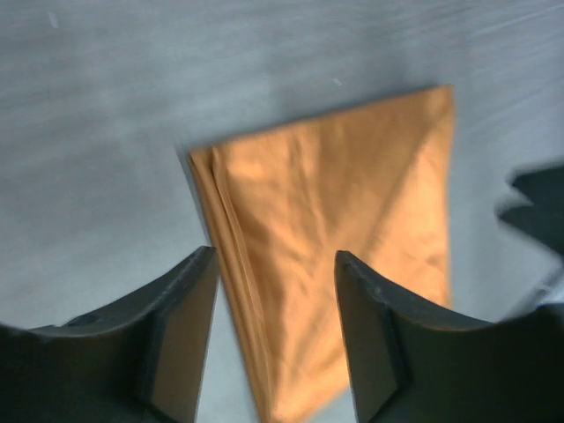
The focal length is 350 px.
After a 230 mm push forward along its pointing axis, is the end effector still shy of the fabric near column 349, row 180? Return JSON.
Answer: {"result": false}
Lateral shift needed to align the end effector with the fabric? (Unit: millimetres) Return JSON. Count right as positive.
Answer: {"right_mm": 58}
